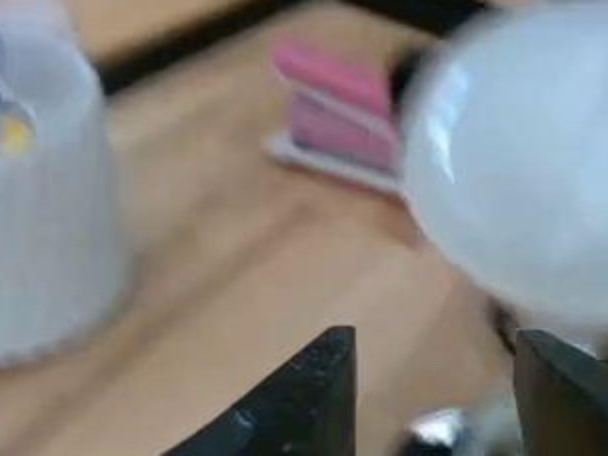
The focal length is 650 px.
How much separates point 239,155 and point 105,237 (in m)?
0.154

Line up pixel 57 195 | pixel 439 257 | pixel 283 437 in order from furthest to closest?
pixel 439 257
pixel 57 195
pixel 283 437

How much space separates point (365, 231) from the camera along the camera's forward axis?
40.0cm

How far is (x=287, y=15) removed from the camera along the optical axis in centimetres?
61.9

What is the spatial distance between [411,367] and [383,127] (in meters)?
0.149

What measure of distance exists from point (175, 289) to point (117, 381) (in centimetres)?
6.3

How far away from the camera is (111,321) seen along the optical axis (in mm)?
344

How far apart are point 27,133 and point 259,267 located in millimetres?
153

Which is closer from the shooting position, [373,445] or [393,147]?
[373,445]

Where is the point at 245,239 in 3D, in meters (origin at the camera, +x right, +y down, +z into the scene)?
(-0.034, 0.007, 0.393)

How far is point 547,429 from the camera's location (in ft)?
0.280

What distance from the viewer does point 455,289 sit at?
1.198 ft

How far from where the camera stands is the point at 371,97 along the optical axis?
0.388 m

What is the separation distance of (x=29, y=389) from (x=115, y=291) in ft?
0.199

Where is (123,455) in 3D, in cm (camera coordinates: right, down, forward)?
(-7.9, 10.0, 28.8)

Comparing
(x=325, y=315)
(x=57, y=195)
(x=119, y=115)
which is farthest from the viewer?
(x=119, y=115)

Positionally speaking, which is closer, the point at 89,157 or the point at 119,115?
the point at 89,157

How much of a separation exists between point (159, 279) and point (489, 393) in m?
0.188

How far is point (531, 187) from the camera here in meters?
0.143

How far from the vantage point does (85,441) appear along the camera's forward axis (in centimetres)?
29.3

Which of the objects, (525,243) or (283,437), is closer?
(283,437)

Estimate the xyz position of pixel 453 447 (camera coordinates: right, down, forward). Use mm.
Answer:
(65, 96, 275)

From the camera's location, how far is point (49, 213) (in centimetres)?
28.0
